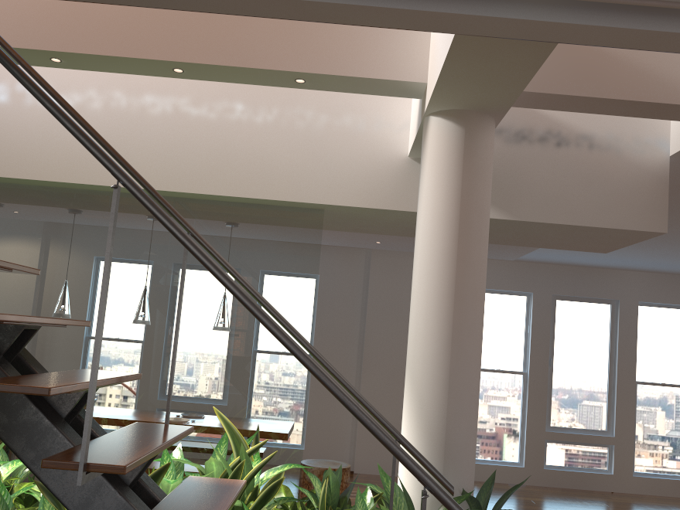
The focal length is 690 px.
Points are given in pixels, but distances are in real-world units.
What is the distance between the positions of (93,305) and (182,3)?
262cm

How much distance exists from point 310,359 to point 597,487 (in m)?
7.75

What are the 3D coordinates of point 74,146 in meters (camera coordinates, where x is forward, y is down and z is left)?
(3.84, -0.60, 1.47)

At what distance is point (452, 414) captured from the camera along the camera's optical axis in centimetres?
285

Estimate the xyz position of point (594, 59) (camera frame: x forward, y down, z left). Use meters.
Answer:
(3.12, -0.89, -1.16)

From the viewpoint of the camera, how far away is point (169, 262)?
3.91 m

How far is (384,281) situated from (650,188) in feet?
15.6

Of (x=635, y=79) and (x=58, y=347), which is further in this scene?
(x=58, y=347)

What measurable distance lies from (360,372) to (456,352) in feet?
18.3

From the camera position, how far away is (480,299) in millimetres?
2978

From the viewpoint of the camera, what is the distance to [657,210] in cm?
381

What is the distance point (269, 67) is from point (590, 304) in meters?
6.63

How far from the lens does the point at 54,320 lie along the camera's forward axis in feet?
6.90

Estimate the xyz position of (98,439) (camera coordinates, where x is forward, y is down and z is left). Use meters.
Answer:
(1.95, 0.52, 0.68)

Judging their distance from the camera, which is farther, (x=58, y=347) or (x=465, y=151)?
(x=58, y=347)

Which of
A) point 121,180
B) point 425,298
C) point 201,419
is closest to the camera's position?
point 121,180

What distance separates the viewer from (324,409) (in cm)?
831

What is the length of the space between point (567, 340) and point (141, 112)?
251 inches

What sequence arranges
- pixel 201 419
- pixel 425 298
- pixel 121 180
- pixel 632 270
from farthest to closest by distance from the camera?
pixel 632 270 → pixel 201 419 → pixel 425 298 → pixel 121 180

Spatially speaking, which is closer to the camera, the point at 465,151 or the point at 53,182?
the point at 465,151

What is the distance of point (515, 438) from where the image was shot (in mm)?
8352

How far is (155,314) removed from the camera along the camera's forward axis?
3865 millimetres

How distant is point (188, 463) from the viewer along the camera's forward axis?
3208mm
